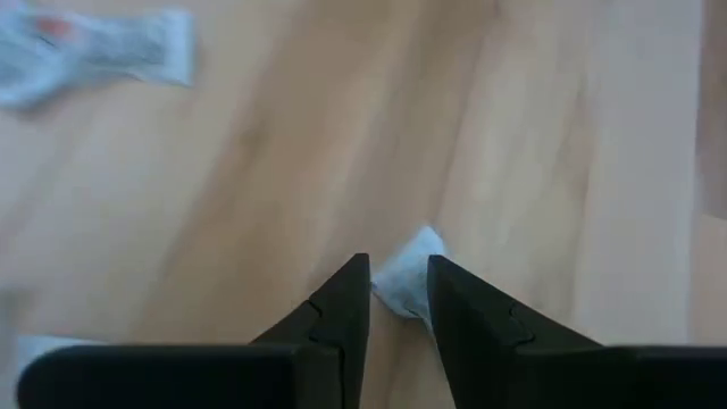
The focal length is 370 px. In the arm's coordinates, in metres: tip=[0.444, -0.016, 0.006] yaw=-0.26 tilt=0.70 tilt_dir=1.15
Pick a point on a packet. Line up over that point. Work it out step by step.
Packet: at (406, 282)
Where the gripper would land: (391, 274)
Offset right in the image ≈ 0.005 m
Offset up in the image ≈ -0.002 m
Image right, in the arm's axes = (cos(yaw), sin(yaw)) = (cos(-0.26), sin(-0.26)) = (0.966, -0.257)
Image up, in the arm's axes = (-sin(yaw), cos(yaw)) = (0.257, 0.966)
Move = offset right × image right + offset up × image up = 0.005 × (0.966, -0.257) + (-0.002) × (0.257, 0.966) = (0.004, -0.003) m
New position = tip + move = (0.444, -0.016) + (0.004, -0.003) = (0.448, -0.019) m
Distance to move = √(0.004² + (-0.003)²) = 0.005 m
Lined up before the move (within 0.02 m)? 0.005 < 0.02, so yes
